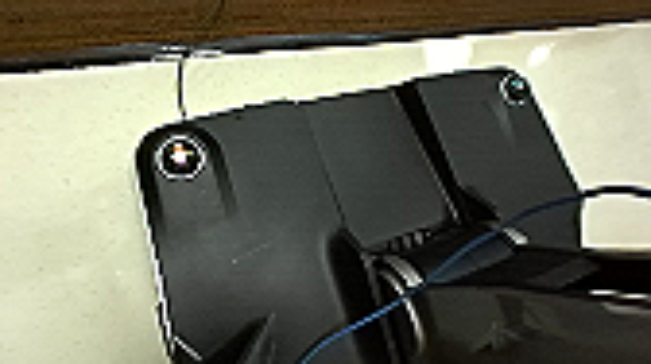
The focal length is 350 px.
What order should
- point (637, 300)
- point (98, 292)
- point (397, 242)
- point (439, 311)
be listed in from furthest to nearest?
point (98, 292) → point (397, 242) → point (439, 311) → point (637, 300)

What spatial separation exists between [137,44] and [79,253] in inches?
16.11

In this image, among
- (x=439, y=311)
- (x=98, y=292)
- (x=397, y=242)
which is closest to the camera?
(x=439, y=311)

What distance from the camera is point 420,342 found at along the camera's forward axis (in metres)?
0.356

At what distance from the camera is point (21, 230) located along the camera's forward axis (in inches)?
23.82

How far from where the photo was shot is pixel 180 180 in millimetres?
426

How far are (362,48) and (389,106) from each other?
366 millimetres

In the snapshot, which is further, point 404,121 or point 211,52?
point 211,52

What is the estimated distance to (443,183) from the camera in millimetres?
543

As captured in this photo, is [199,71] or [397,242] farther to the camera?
[199,71]

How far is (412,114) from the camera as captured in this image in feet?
1.878

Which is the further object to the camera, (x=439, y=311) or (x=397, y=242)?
(x=397, y=242)

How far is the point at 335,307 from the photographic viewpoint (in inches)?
16.55

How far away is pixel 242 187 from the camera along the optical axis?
0.445 m

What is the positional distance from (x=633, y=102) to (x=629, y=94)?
0.029 m

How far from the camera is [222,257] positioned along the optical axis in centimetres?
41.7

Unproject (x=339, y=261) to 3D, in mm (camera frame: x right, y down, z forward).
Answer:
(17, 99, 439)

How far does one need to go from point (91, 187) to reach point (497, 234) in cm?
67.5

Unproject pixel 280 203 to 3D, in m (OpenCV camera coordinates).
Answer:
(-0.057, 0.027, 0.448)

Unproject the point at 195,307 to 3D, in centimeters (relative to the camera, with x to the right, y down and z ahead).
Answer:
(-14.7, 14.3, 39.8)

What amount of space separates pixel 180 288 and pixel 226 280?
5.1 cm

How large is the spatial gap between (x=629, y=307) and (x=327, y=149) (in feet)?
1.256

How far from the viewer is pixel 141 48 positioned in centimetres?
69.4
